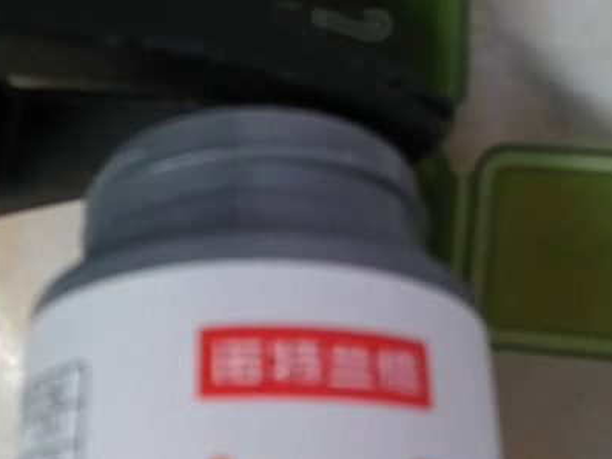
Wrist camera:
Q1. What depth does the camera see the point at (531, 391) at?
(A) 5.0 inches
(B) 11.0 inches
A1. (A) 5.0 inches

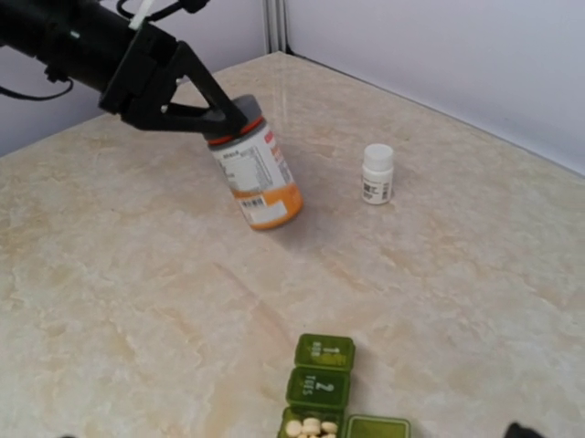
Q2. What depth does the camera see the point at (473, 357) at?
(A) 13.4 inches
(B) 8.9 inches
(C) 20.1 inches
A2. (A) 13.4 inches

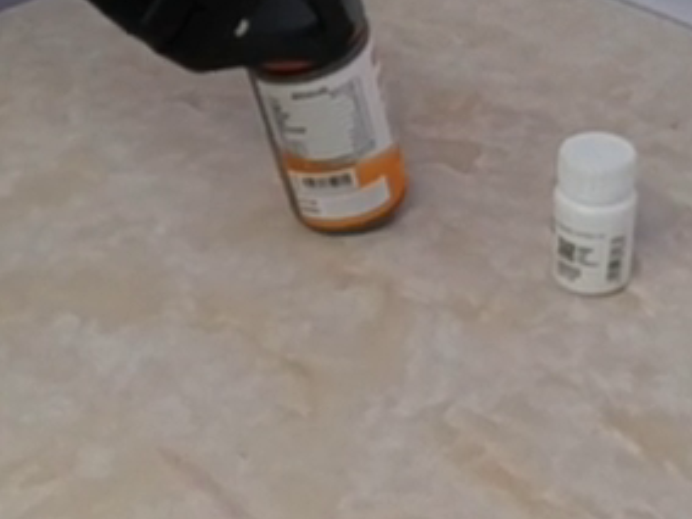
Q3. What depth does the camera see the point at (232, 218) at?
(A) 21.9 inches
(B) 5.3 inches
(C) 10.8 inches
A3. (A) 21.9 inches

